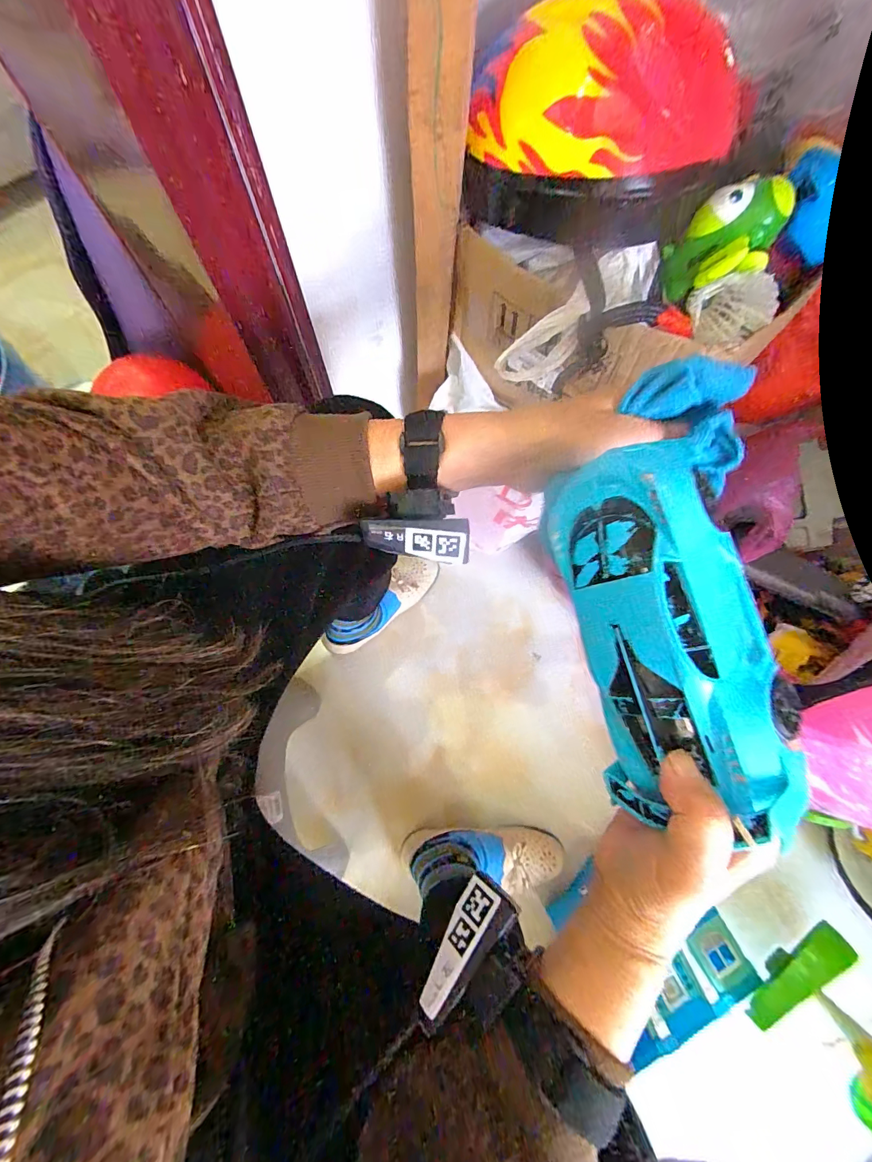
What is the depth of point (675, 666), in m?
0.190
